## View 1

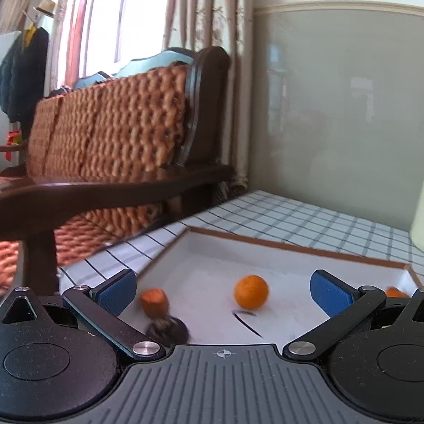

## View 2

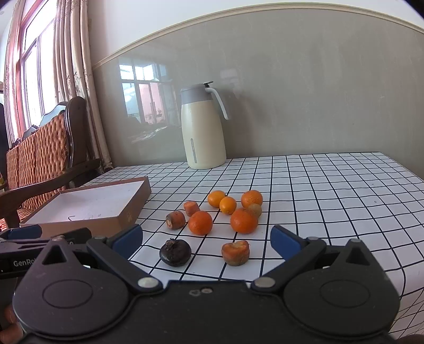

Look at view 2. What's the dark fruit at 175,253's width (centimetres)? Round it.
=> 4 centimetres
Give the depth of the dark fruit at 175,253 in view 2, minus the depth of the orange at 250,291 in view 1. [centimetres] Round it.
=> -4 centimetres
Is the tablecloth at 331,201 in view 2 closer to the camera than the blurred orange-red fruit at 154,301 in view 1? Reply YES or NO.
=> NO
